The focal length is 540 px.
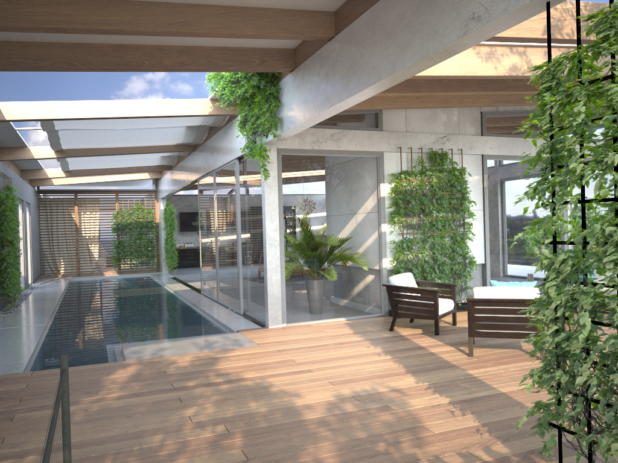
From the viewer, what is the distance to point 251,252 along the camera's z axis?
8904mm

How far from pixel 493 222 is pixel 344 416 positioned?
638cm

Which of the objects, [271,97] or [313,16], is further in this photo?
[271,97]

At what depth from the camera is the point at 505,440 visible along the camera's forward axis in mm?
3544

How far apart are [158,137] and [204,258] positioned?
289cm

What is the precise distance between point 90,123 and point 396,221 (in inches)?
212

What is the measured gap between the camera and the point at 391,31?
446 centimetres

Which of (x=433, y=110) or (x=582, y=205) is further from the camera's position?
(x=433, y=110)

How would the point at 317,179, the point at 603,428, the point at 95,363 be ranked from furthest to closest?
the point at 317,179, the point at 95,363, the point at 603,428

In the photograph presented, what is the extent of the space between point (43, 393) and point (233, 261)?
5.02m

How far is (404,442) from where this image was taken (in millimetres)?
3575

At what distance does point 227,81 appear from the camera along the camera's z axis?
24.8 ft

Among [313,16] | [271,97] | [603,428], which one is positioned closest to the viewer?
[603,428]

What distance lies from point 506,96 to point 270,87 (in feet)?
13.9

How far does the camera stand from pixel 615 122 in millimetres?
2692

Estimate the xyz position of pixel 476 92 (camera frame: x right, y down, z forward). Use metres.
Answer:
(2.38, -1.97, 7.60)

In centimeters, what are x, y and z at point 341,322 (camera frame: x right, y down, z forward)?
(50, 139, 813)

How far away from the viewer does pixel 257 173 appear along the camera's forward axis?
8482mm

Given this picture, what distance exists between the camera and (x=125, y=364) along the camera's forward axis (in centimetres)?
593

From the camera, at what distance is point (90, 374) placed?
556cm

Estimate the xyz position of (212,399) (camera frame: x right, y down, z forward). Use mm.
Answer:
(-833, 1446, 4605)

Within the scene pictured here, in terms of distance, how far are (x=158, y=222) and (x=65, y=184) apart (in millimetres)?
3481

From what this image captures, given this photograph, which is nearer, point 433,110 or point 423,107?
point 423,107
